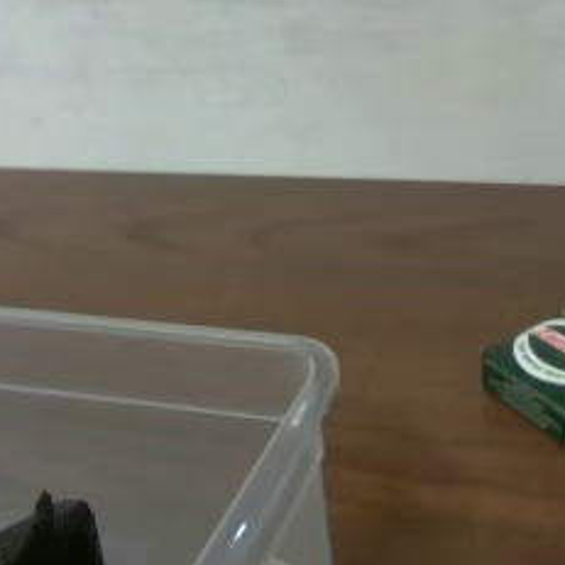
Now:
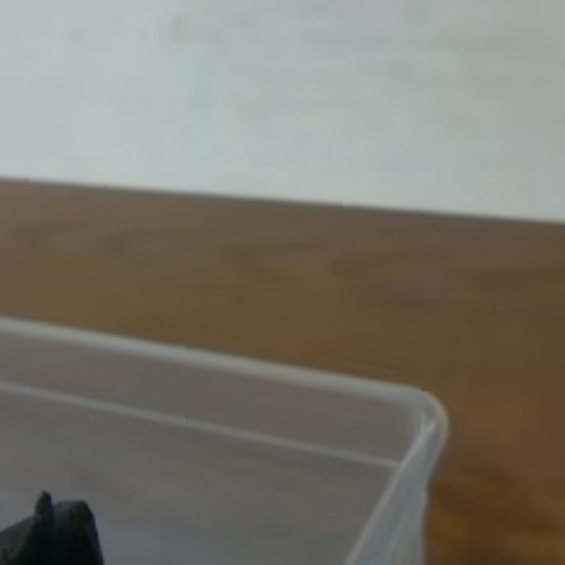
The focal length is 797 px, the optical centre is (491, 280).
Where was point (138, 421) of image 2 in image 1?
[8, 396]
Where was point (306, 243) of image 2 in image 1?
[205, 214]
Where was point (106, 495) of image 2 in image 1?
out of view
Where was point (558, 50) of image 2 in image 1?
[456, 3]
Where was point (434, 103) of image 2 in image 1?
[331, 64]
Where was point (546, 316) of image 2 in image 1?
[456, 274]
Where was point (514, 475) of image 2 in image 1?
[425, 431]
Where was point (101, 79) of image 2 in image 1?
out of view
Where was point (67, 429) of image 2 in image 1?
out of view
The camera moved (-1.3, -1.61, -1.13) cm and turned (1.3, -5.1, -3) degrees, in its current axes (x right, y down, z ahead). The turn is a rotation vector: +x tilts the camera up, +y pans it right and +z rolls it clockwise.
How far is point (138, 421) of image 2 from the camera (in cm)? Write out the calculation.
Same point in image 1: (8, 396)
Lens distortion: small
Without the rotation = (8, 396) rotated by (-1.3, 5.1, 3) degrees = (93, 386)
Shift in x = 93 − 138 = -45 px
Pixels from centre = 93 − 491 = -398 px
Depth = (focal length × move right − pixels from centre × move ahead) / shift = (797 × (-1.3) − (-398) × (-1.13)) / (-45) = (-1036.1 − 449.74) / (-45) = -1485.84 / (-45) = 33.0 cm
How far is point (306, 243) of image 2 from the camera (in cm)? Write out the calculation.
Same point in image 1: (205, 214)
Lens distortion: small
Without the rotation = (205, 214) rotated by (-1.3, 5.1, 3) degrees = (286, 221)
Shift in y = 221 − 243 = -22 px
Pixels from centre = 221 − 280 = -59 px
Depth = (focal length × move down − pixels from centre × move ahead) / shift = (797 × (-1.61) − (-59) × (-1.13)) / (-22) = (-1283.17 − 66.67) / (-22) = -1349.84 / (-22) = 61.4 cm
